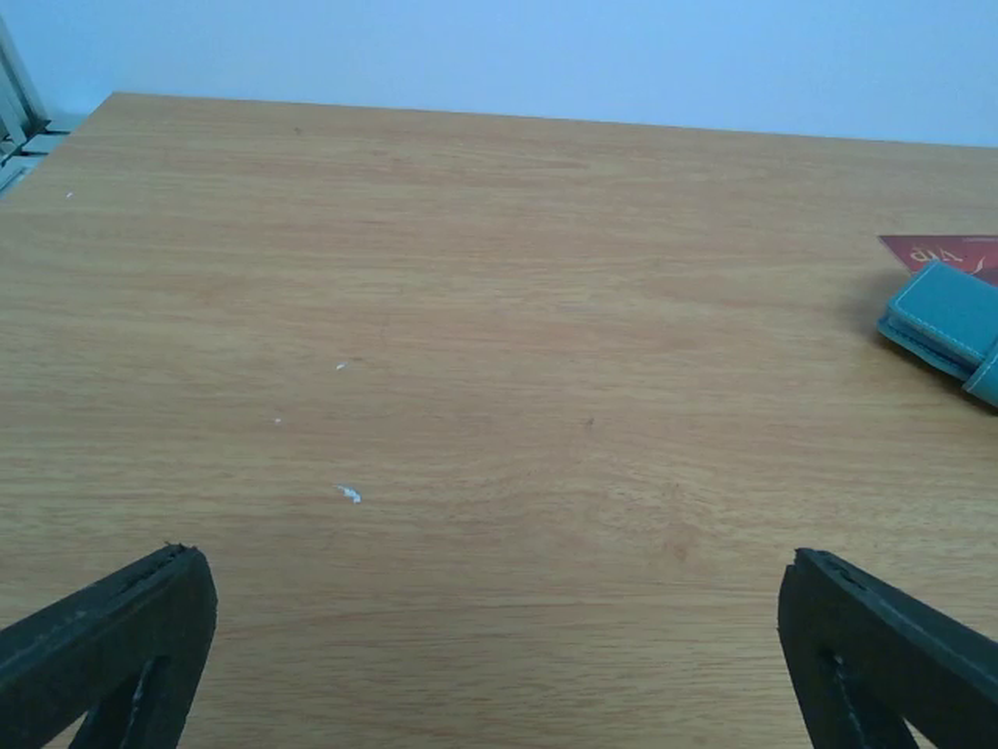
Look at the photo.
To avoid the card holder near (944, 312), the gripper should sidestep left.
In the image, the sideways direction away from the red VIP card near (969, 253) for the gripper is left.
